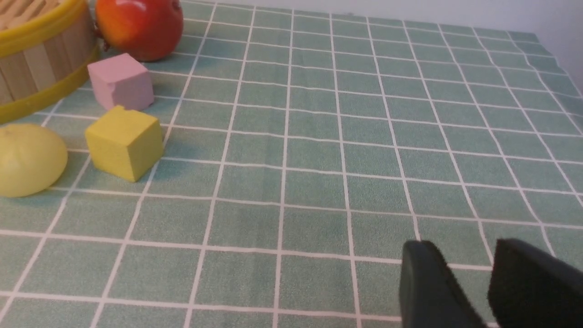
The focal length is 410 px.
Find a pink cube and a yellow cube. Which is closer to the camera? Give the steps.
Pink cube: pixel (118, 74), depth ~ 33.2 cm
Yellow cube: pixel (124, 135), depth ~ 27.9 cm
Depths: 27.9 < 33.2
Closer to the camera: yellow cube
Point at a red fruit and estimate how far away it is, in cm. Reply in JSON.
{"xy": [140, 24], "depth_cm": 36.7}
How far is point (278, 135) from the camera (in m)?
0.352
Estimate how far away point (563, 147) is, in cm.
37.9
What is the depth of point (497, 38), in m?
0.534
